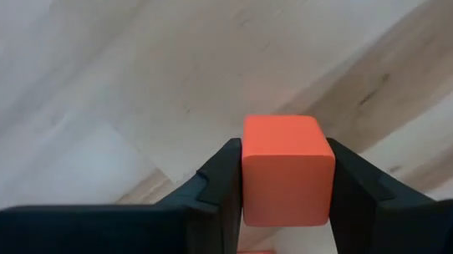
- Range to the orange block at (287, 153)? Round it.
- I'd say 3 in.
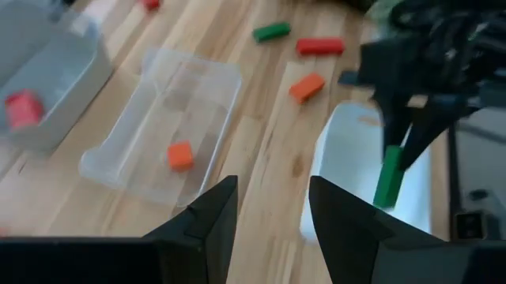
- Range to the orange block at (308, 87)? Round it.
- I'd say 17 in.
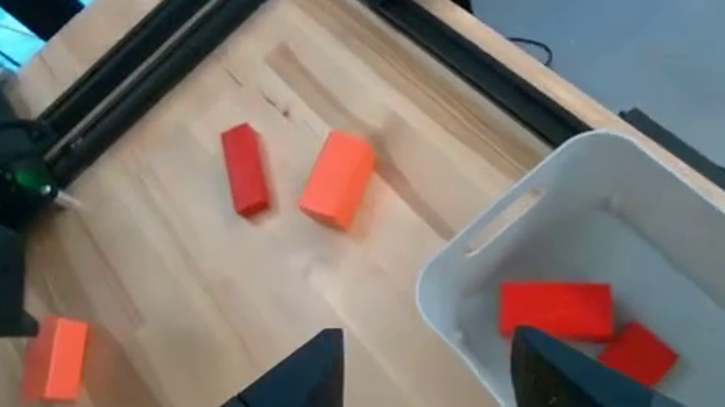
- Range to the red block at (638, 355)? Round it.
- I'd say 11 in.
